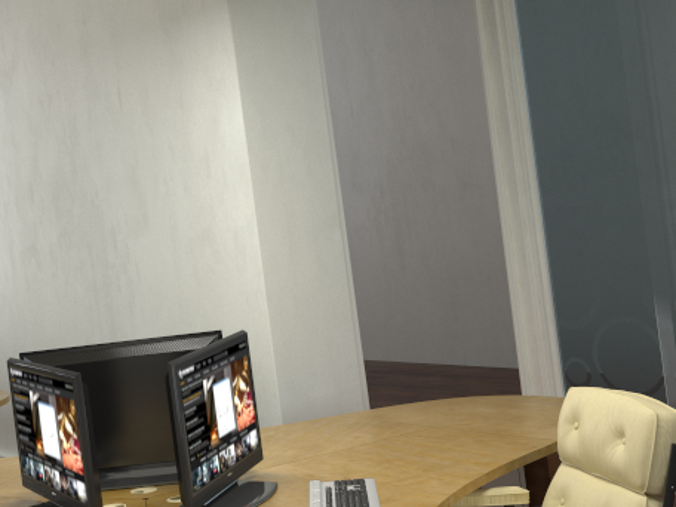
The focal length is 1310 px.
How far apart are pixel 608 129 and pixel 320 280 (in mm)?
1731

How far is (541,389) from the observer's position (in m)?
7.89

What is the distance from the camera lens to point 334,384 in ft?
23.0

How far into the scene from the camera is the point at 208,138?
22.7 ft

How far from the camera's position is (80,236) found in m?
8.05

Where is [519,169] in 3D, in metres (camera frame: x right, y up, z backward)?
(0.98, 0.47, -7.82)

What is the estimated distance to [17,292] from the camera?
8804 mm

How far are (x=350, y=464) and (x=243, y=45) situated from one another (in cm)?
247

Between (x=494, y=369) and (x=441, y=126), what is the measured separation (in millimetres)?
2181

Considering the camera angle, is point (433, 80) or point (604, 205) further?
point (433, 80)

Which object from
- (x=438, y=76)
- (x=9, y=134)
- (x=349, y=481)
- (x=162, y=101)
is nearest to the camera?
(x=349, y=481)

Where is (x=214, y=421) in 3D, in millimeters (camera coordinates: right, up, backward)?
(-431, -590, -4650)

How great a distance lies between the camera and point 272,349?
22.2 feet

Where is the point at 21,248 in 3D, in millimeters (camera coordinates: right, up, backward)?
(-2104, 29, -8679)

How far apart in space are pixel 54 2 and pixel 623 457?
4.86 m

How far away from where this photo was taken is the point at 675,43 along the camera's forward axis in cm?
706

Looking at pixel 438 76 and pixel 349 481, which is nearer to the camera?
pixel 349 481

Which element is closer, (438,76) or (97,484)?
(97,484)

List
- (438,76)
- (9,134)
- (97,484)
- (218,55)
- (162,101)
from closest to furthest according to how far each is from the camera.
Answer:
(97,484), (218,55), (162,101), (9,134), (438,76)

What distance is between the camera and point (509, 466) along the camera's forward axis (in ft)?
16.4

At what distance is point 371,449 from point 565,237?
106 inches

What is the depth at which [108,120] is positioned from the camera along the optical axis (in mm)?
7632

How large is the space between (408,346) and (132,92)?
19.9ft
